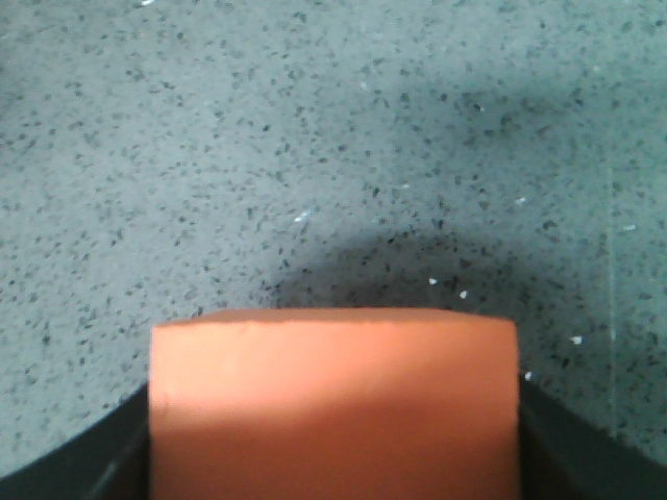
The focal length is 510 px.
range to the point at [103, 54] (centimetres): 18.2
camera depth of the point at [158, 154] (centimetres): 17.5
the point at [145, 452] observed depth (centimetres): 7.8
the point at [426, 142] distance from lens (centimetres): 16.6
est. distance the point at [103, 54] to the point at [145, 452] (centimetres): 15.1
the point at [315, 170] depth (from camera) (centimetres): 16.9
